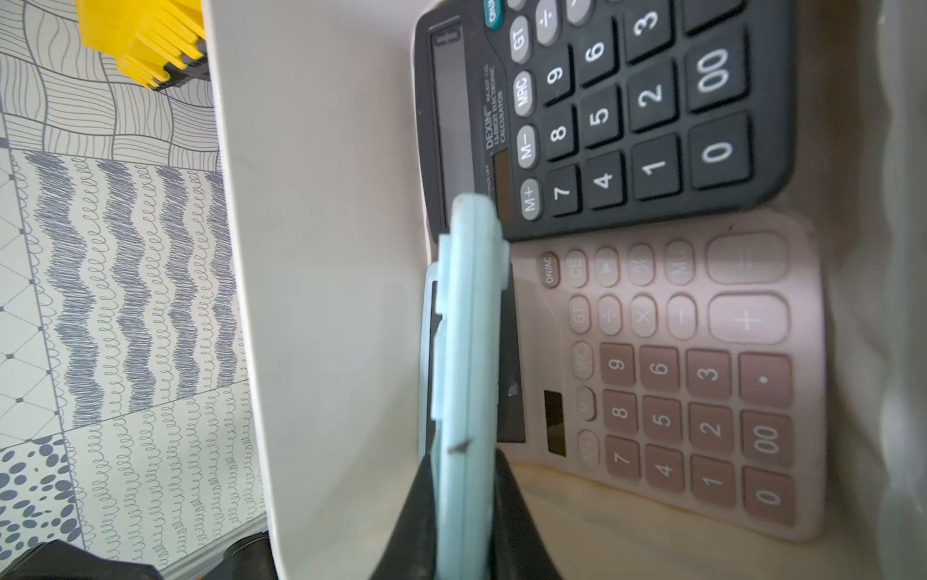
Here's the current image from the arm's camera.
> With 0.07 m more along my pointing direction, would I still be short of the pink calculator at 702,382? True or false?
false
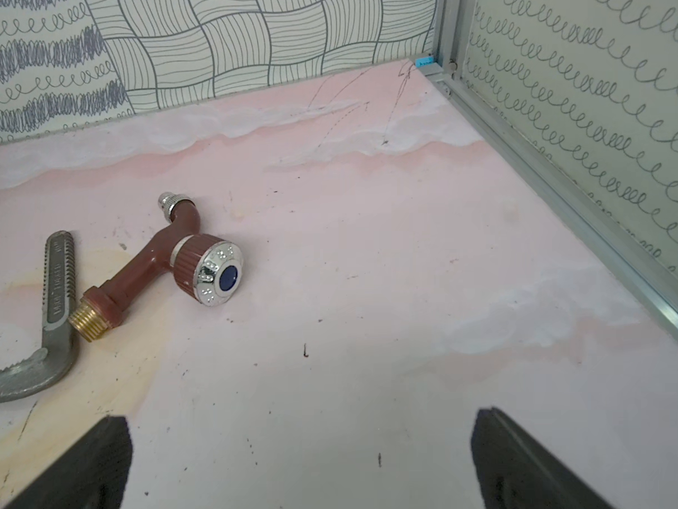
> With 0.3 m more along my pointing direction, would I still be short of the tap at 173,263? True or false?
false
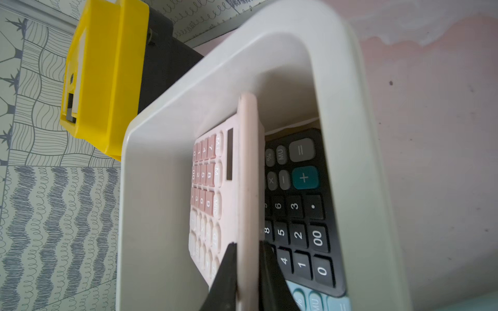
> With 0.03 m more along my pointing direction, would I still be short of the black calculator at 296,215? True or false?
true
